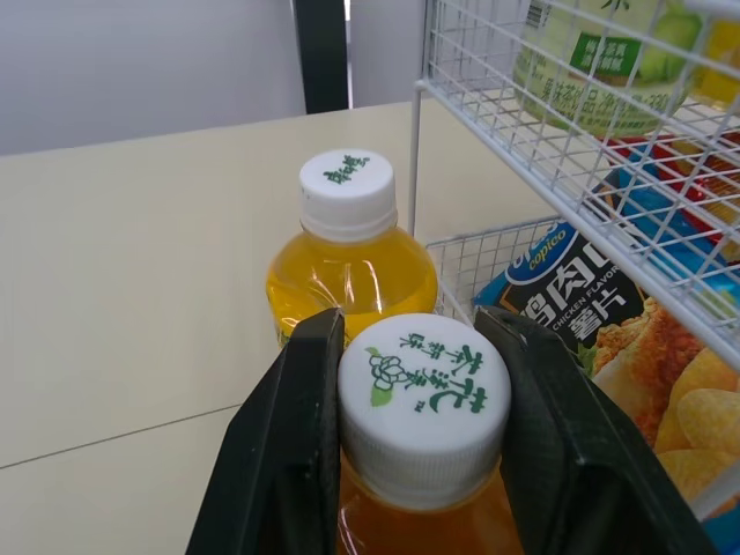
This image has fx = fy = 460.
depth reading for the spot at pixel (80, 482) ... 22.8 cm
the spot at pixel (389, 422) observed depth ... 7.2 cm
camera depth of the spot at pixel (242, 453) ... 6.1 cm
